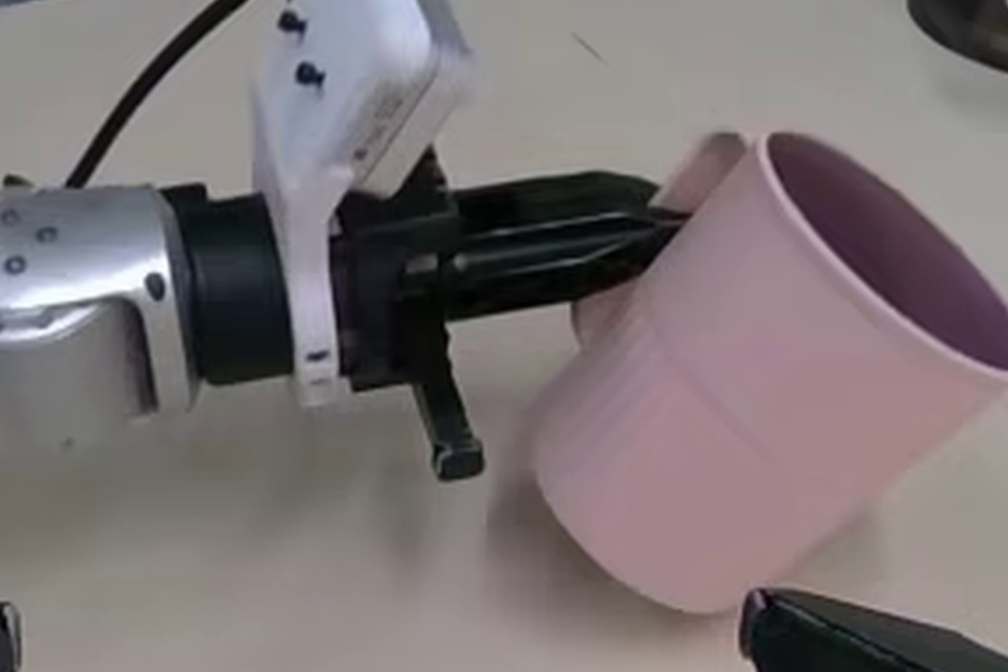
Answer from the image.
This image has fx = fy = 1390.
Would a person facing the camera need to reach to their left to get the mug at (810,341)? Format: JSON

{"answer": "yes"}

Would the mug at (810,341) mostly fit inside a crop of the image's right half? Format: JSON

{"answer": "yes"}

